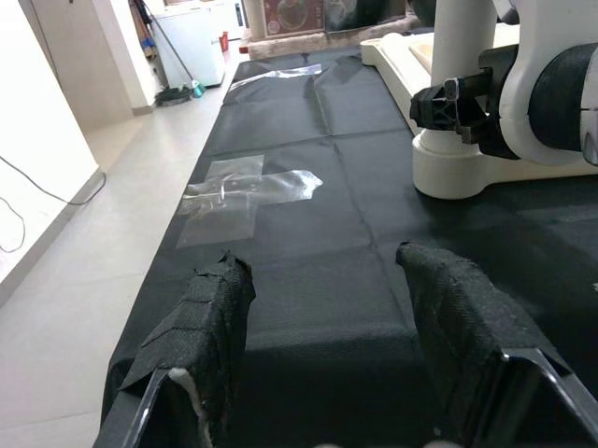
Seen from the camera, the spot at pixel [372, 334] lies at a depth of 18.5 centimeters.
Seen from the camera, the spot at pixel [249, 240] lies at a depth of 26.3 centimeters.
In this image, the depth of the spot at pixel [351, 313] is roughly 19.6 centimeters.
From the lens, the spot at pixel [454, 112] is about 21.6 centimeters away.
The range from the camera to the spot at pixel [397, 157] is 34.3 centimeters.
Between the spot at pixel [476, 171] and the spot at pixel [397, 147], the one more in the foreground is the spot at pixel [476, 171].
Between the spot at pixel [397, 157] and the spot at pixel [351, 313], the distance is 19.1 centimeters.
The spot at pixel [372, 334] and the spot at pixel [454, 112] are 13.2 centimeters apart.
